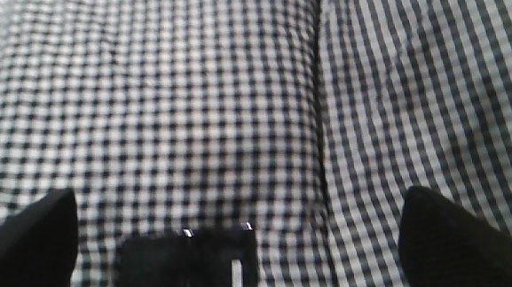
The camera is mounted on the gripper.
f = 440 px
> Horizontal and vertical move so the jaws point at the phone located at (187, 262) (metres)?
Depth aside, aligning with the phone located at (187, 262) needs a move of 0.060 m to the left and 0.281 m down.
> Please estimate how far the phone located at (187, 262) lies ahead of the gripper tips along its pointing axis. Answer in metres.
The forward offset of the phone located at (187, 262) from the gripper's fingertips along the approach axis is 0.316 m.
